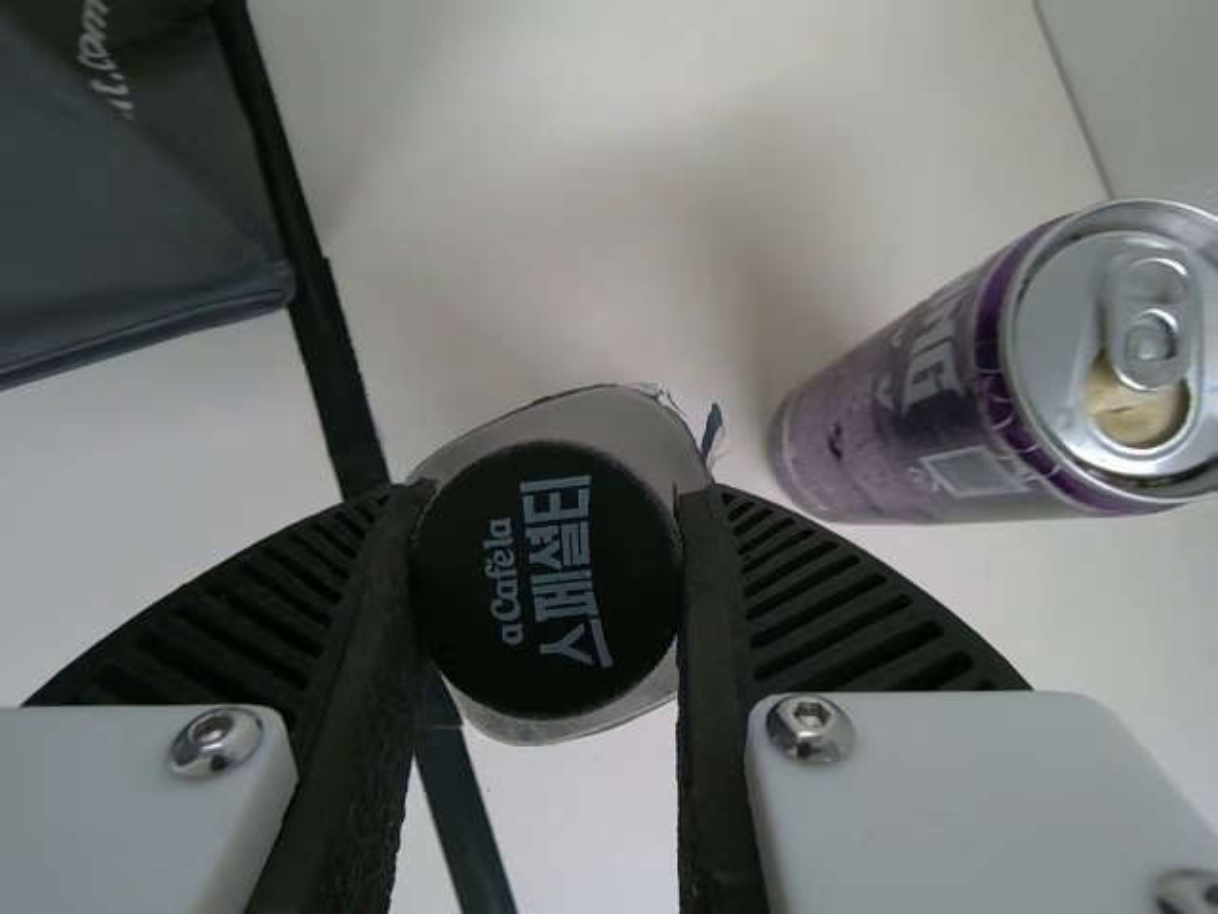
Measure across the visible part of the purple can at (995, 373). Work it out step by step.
Actual size ≈ 5.4 cm
Opposite edges: (991, 259), (1001, 518)
Size in pixels = sqrt((1001 - 991)^2 + (518 - 259)^2) = 259 px
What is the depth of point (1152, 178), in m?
0.287
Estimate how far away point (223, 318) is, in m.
0.272
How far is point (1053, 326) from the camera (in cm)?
13.1
